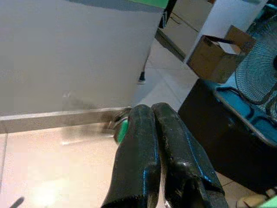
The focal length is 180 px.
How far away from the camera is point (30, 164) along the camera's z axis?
0.730 m

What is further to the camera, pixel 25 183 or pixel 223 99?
pixel 223 99

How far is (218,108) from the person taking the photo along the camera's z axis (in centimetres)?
85.6

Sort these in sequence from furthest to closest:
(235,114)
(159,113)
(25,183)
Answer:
(235,114) → (25,183) → (159,113)

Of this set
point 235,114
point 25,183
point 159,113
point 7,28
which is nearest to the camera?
point 159,113

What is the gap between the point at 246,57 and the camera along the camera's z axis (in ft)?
2.714

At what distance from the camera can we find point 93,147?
85.5 cm

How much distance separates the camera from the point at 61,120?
2.835 ft

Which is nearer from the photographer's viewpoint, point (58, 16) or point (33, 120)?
point (58, 16)

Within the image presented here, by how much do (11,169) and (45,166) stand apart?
0.120m

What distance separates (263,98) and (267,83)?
0.102 metres

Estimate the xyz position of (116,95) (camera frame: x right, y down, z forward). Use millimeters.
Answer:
(-115, -29, 905)

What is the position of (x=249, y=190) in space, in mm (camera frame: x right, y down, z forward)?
(577, 464, 925)

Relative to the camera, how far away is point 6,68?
0.616 m

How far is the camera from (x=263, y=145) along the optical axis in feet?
2.473

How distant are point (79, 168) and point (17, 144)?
287mm

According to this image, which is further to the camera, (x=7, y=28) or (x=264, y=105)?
(x=264, y=105)

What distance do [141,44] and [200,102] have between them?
47.7 centimetres

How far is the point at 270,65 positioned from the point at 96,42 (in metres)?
0.690

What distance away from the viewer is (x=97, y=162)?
80.8cm

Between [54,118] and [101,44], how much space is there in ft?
1.378

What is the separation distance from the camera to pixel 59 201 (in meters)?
0.671

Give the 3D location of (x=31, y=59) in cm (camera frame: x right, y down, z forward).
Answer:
(-37.8, -14.8, 62.3)
